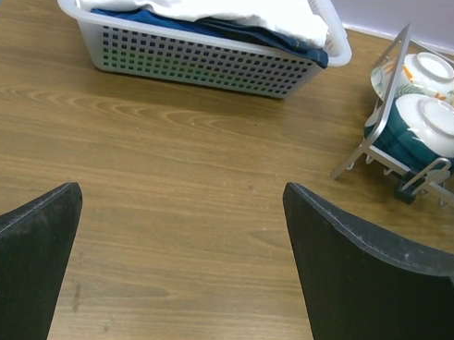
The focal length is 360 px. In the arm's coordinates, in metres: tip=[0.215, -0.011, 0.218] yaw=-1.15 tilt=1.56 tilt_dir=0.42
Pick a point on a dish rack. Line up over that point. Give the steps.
Dish rack: pixel (429, 181)
Spot straight below the gripper: (133, 319)
Gap right in the picture ≈ 0.292 m
Gap up in the picture ≈ 0.134 m
Picture right, in the arm's axes = (cos(yaw), sin(yaw)) = (cos(-1.15), sin(-1.15)) = (0.408, -0.913)
Picture up, in the arm's axes = (-sin(yaw), cos(yaw)) = (0.913, 0.408)
Move = gap right * picture right + gap up * picture up = 0.292 * (0.408, -0.913) + 0.134 * (0.913, 0.408) = (0.241, -0.212) m
New position = tip + move = (0.215, -0.011) + (0.241, -0.212) = (0.456, -0.223) m
Length of the move = sqrt(0.241^2 + (-0.212)^2) = 0.321 m
Lined up to begin with (within 0.02 m)? 0.321 >= 0.02, so no
